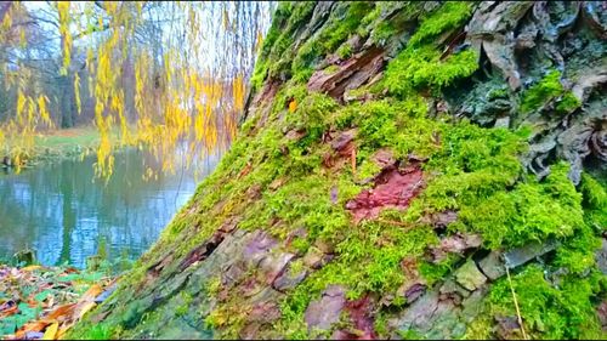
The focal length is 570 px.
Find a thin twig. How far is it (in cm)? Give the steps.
Pixel: (516, 305)
Edge pixels: (505, 266), (526, 339)
Span in the image = √((526 − 505)² + (339 − 266)²) = 76 px
Real span ≈ 8.0 cm
Distance from the camera = focal length × real span / span in the image = 570 × 8.0 / 76 = 60.0 cm
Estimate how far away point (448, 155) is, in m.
0.722
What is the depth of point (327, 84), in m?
0.835
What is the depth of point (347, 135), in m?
0.781
